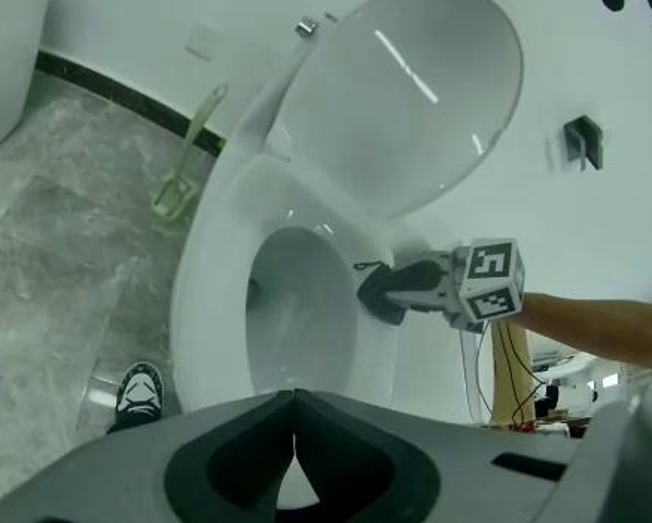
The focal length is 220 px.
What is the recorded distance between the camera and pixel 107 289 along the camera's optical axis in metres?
0.379

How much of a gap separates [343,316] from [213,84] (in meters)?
0.735

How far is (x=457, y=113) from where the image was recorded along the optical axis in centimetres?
32.9

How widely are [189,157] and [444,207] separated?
3.245 ft

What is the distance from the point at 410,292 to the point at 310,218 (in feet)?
0.623

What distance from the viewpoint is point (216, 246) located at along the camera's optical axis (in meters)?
0.215

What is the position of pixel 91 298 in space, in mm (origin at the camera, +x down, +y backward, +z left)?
(76, -345, 532)

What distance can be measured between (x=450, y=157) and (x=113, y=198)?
802 mm

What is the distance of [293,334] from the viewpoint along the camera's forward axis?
0.430 meters

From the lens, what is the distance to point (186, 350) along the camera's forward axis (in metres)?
0.174

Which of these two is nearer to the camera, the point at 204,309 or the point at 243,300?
the point at 204,309

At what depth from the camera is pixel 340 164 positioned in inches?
15.18

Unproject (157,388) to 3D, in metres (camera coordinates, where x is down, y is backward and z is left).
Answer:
(0.273, -0.355, 0.357)

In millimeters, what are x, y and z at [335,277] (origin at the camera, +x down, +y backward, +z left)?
(30, -422, -19)

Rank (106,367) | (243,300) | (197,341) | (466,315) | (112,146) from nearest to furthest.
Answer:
(197,341) → (243,300) → (466,315) → (106,367) → (112,146)

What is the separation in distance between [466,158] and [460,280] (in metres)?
0.255

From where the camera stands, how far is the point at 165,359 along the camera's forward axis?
0.425 m

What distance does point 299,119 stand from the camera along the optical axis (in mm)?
323

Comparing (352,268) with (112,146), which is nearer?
(352,268)

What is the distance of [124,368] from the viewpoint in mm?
350

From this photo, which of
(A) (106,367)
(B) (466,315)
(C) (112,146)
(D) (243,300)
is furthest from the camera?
(C) (112,146)

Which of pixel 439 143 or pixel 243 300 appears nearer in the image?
pixel 243 300

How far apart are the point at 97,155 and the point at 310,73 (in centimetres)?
66.3
